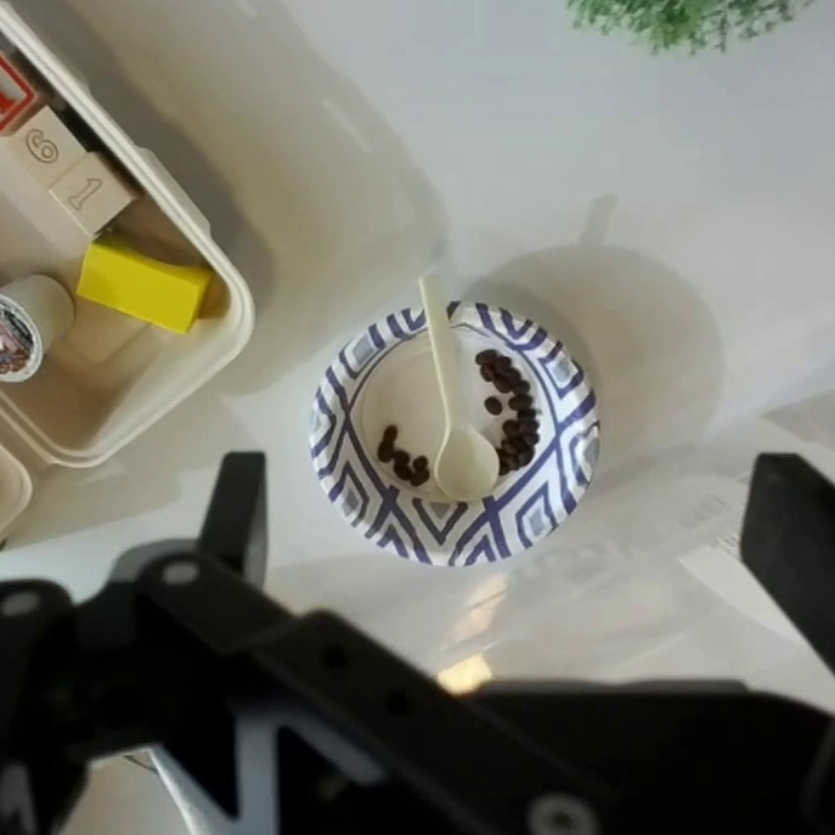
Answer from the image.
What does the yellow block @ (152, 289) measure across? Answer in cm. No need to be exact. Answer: Looks like 3cm.
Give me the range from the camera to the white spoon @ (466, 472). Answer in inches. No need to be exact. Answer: Roughly 20in from the viewpoint.
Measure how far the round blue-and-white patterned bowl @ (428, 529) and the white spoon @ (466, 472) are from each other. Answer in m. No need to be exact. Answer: Roughly 0.04m in a straight line.
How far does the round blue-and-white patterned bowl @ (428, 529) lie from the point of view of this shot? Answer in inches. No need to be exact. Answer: Around 20in.
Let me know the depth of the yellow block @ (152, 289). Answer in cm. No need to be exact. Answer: About 46cm from the camera.
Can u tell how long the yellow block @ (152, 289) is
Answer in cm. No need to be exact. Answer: Roughly 6cm.
